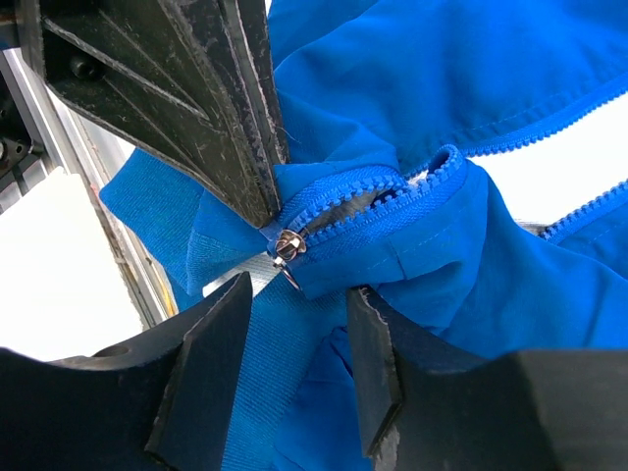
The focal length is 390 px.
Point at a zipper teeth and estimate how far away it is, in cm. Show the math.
Pixel: (408, 193)
Endpoints: (310, 247), (463, 161)
Apparent size = sqrt((463 - 310)**2 + (247 - 161)**2) = 176 px
Real size ~ 5.5 cm
Distance from the camera = focal length * real size / apparent size = 390 * 5.5 / 176 = 12.2 cm
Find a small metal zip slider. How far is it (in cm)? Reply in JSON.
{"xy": [290, 244], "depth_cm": 12.6}
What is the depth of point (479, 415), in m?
0.04
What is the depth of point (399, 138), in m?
0.17
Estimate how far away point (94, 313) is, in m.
0.27
